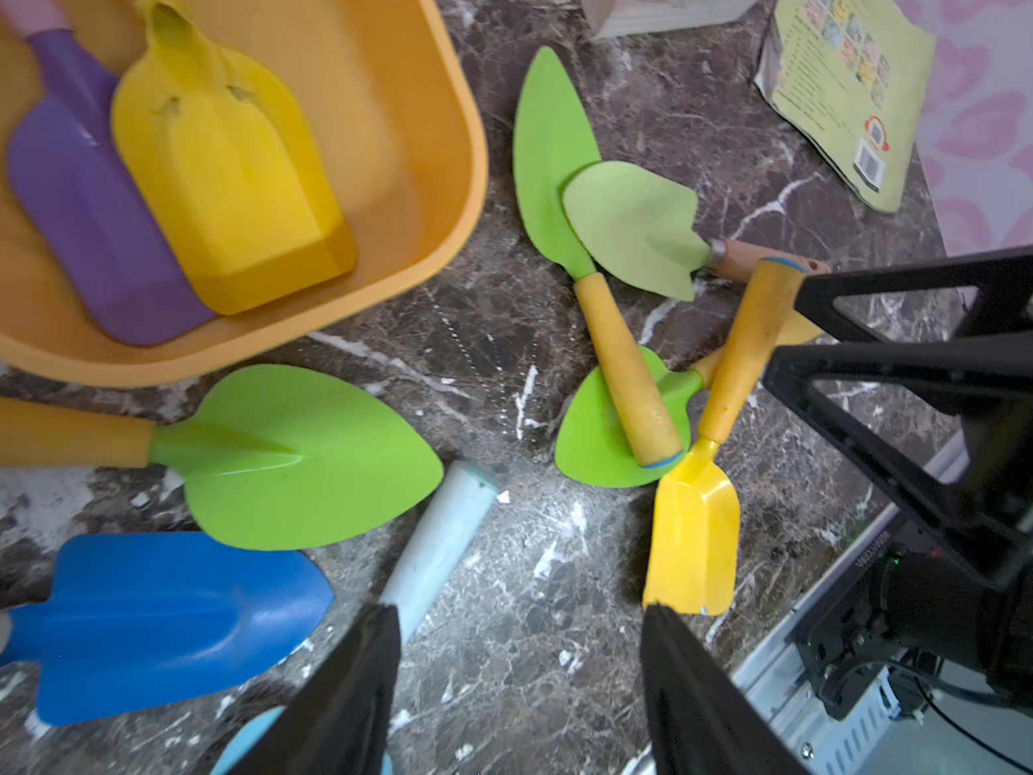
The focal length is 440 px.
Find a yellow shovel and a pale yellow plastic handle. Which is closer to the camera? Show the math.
Yellow shovel: at (211, 130), depth ≈ 16.1 cm
Pale yellow plastic handle: at (633, 388), depth ≈ 23.0 cm
Comparison: 16.1 < 23.0
Answer: yellow shovel
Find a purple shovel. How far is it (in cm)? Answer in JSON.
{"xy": [74, 188], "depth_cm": 16.0}
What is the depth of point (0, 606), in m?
0.158
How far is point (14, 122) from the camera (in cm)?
15.8
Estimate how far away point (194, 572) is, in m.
0.175
